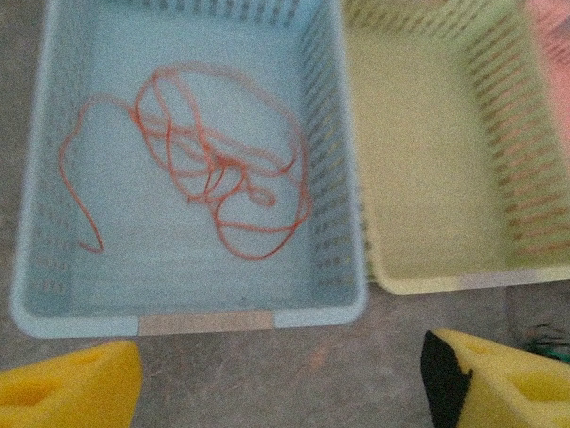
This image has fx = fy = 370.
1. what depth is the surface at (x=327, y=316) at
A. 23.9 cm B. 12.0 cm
A
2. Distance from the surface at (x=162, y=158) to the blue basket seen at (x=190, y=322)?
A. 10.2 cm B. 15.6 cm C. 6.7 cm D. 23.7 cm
B
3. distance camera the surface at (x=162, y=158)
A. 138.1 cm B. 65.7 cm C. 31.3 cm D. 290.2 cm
C
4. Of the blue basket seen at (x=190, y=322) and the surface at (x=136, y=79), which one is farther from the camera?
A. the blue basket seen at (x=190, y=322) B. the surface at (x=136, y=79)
B
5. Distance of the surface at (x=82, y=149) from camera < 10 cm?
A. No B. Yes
A
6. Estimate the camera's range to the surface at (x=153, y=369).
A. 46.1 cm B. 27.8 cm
B
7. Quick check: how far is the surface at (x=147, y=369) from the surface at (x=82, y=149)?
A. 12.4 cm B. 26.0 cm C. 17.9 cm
C
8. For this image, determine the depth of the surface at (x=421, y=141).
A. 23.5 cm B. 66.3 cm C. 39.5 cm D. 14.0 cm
C
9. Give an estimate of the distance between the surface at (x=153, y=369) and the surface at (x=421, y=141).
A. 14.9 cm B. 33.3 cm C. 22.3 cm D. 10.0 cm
B
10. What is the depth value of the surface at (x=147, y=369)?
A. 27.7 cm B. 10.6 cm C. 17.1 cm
A
